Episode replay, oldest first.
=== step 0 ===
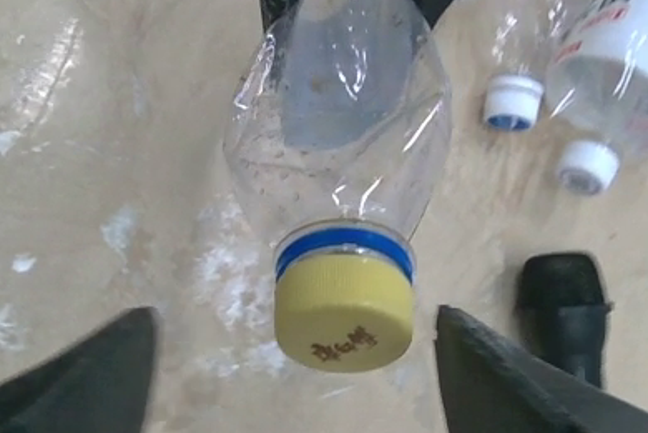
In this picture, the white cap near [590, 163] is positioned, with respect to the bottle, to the right.
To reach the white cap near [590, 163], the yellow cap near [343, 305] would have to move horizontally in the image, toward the right.
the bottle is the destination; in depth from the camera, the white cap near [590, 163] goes closer
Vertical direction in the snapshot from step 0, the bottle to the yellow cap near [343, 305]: down.
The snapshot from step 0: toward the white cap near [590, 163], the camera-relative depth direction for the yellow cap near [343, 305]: farther
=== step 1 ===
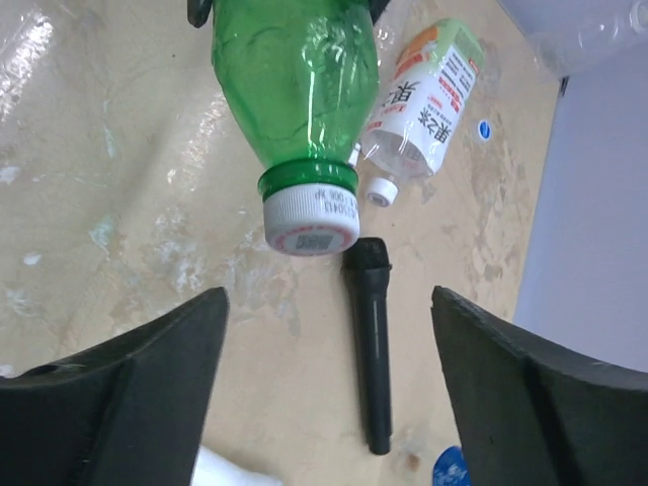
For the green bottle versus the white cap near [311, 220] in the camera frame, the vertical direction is up.
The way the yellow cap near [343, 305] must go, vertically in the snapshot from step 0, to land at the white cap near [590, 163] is up.
